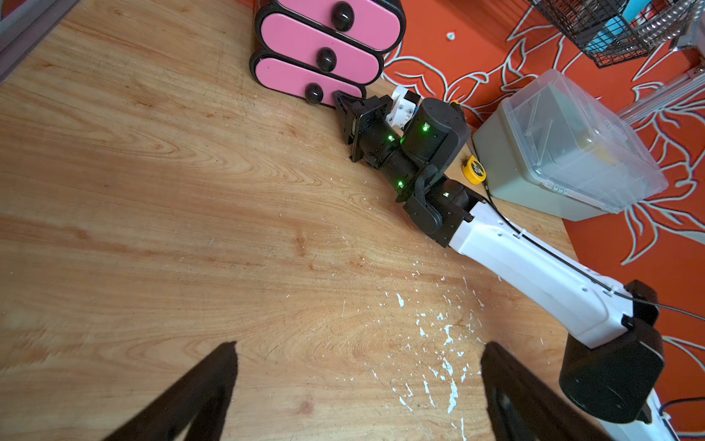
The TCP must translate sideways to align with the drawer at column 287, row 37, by 9.3cm left.
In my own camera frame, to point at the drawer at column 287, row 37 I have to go up.
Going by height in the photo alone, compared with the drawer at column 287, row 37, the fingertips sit lower.
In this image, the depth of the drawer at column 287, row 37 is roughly 33.8cm.
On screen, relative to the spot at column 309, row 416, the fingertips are higher.
